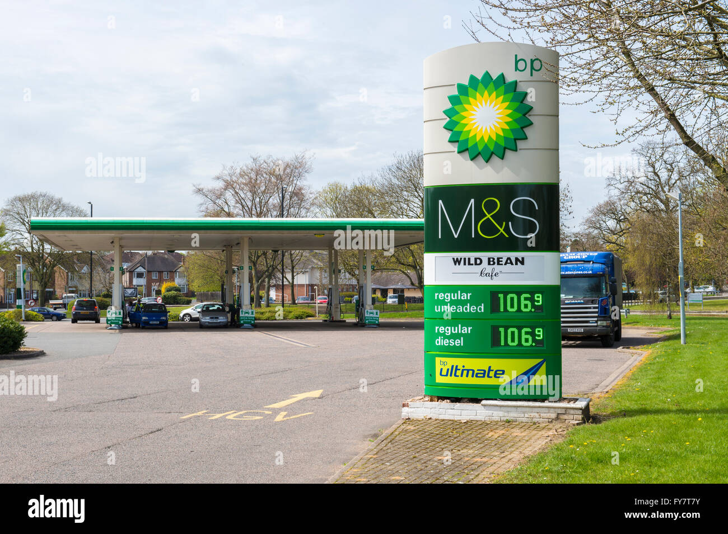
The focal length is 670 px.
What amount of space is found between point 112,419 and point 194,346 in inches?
562

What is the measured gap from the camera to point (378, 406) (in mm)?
10992

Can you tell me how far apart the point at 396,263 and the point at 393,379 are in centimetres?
4014

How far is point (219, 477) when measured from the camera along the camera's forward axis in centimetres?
655

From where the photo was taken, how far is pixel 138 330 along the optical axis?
1357 inches

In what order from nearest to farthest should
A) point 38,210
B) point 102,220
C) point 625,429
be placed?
point 625,429
point 102,220
point 38,210

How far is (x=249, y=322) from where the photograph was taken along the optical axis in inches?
1400

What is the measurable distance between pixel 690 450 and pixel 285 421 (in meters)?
5.27

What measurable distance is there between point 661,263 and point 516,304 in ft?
106

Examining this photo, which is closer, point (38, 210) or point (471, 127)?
point (471, 127)

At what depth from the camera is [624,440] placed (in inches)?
293

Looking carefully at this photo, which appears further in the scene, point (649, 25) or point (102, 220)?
point (102, 220)

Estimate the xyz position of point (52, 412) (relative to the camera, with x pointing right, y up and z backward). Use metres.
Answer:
(-4.87, -2.28, -10.52)

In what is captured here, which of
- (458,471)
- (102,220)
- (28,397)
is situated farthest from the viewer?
(102,220)

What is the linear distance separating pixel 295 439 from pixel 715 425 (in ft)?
16.8

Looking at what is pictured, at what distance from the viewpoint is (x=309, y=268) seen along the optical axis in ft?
242

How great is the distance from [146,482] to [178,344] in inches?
748

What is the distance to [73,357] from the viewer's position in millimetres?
19609

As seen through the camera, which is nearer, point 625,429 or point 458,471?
point 458,471

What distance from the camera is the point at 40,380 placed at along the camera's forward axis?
569 inches

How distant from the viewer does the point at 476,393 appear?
9.55 meters

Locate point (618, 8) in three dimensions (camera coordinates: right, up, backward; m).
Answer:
(2.79, 2.84, -7.36)
